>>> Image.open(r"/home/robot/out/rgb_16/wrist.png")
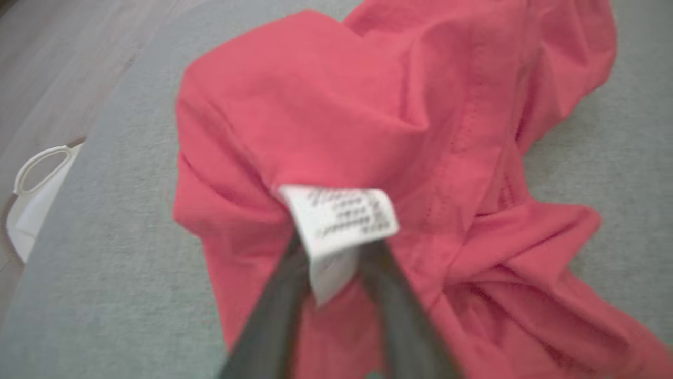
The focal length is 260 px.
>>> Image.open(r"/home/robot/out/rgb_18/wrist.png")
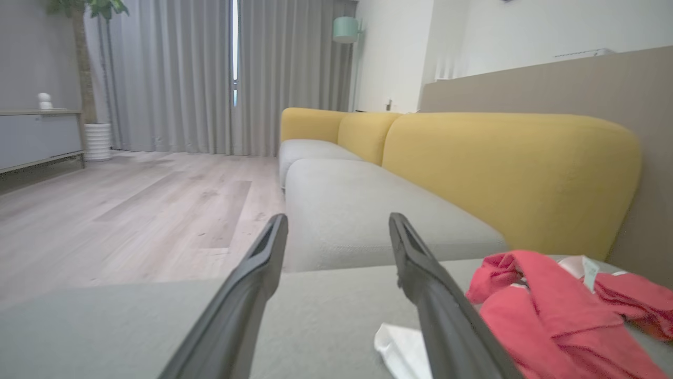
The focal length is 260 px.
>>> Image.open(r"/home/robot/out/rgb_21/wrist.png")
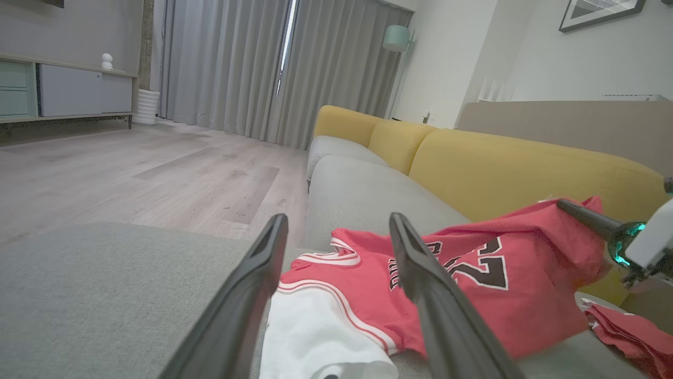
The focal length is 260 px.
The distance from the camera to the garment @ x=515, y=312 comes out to 266 millimeters.
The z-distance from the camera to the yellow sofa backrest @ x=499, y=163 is 939 millimeters.
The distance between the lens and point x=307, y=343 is 218 millimeters.
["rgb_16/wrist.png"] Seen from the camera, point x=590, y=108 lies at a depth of 150 millimeters.
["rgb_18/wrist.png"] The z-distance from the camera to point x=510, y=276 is 288 millimeters.
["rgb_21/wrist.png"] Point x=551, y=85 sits 1414 millimeters from the camera.
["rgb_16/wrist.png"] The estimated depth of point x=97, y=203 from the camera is 166 millimeters.
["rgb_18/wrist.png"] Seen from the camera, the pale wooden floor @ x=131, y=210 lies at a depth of 1433 millimeters.
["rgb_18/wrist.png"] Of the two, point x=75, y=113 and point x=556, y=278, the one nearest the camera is point x=556, y=278.
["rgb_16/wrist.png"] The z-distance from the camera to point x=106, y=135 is 194 millimeters.
